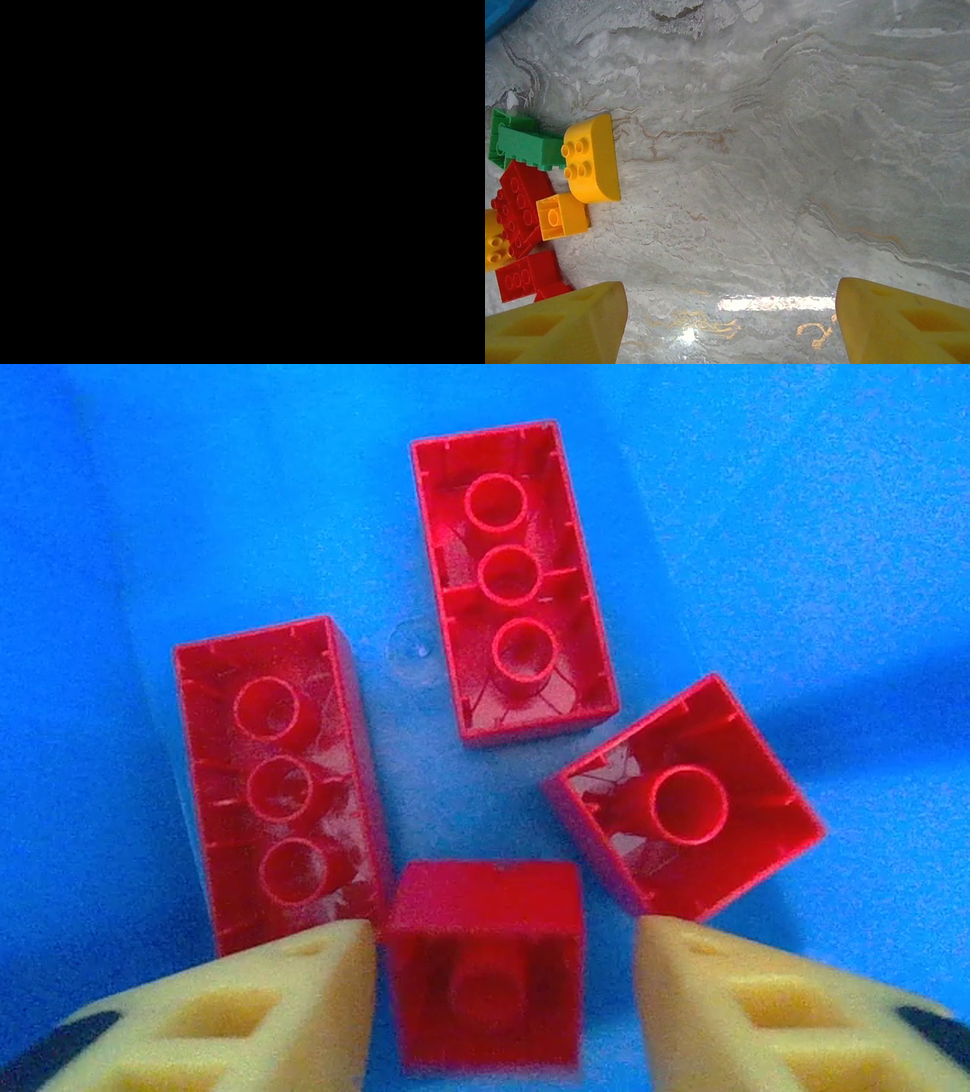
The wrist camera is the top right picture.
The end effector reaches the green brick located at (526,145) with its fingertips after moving 14.9 centimeters left, 0.5 centimeters up and 13.8 centimeters forward.
